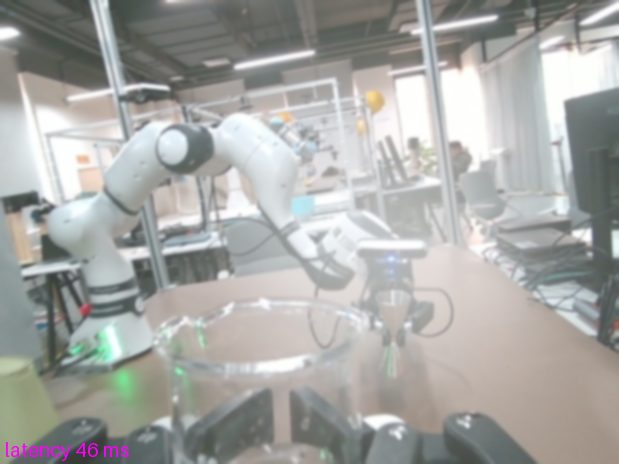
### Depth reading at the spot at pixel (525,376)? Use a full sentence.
The z-distance from the camera to the spot at pixel (525,376) is 27.5 inches.

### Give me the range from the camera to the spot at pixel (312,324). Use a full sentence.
Measured from the camera, the spot at pixel (312,324) is 5.3 inches away.

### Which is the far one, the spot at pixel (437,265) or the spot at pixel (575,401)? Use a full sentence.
Between the spot at pixel (575,401) and the spot at pixel (437,265), the one that lies farther from the camera is the spot at pixel (437,265).

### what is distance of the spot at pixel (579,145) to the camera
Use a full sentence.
The z-distance from the camera to the spot at pixel (579,145) is 44.6 inches.

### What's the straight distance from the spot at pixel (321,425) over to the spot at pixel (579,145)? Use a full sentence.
The real-world distance between the spot at pixel (321,425) and the spot at pixel (579,145) is approximately 50.6 inches.

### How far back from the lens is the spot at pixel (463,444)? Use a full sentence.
From where the picture was taken, the spot at pixel (463,444) is about 3.8 inches away.

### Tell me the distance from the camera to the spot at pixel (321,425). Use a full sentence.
The depth of the spot at pixel (321,425) is 3.9 inches.

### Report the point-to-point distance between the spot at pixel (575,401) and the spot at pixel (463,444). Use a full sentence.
The segment joining the spot at pixel (575,401) and the spot at pixel (463,444) has a length of 25.7 inches.

